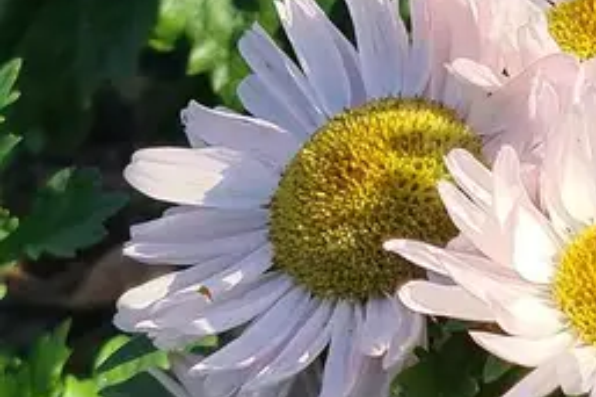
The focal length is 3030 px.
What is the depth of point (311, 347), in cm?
31.1
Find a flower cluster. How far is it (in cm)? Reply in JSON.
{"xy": [522, 240], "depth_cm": 30.6}
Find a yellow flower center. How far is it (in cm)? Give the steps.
Location: (365, 196)
Edges: (298, 284), (439, 105)
Span in the image = sqrt((439 - 298)^2 + (284 - 105)^2) = 228 px
Physical span: about 2.4 cm
Depth = focal length * physical span / span in the image = 3030 * 2.4 / 228 = 31.9 cm
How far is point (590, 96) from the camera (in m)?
0.308
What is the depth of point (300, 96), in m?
0.345
